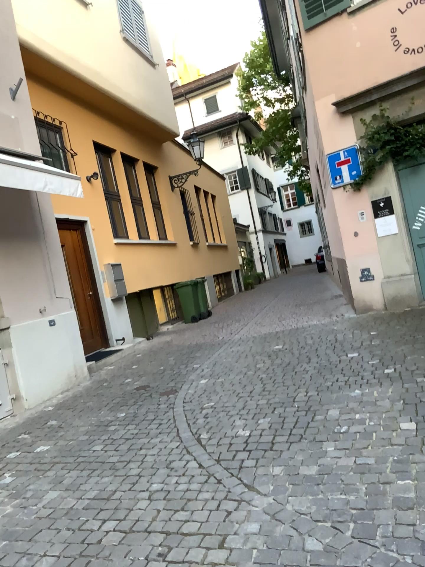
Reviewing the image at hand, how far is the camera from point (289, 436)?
11.0ft

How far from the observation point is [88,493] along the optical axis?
9.90ft

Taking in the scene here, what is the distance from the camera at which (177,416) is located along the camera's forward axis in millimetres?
4281

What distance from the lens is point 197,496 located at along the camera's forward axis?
277cm

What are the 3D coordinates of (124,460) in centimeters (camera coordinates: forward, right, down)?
(347, -64, 135)

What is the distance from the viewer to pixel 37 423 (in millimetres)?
4727

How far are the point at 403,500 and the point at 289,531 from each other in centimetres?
59

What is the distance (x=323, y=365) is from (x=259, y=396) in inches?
36.6

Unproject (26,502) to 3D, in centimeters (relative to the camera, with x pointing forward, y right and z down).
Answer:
(303, -119, 145)

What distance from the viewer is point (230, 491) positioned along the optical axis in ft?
9.04

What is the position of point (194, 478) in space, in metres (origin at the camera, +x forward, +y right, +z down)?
(3.01, -0.11, 1.28)

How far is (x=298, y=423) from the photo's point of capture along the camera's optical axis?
356 cm

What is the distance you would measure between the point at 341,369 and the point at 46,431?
288 cm

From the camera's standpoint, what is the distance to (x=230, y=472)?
3.01m

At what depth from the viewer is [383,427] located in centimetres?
318
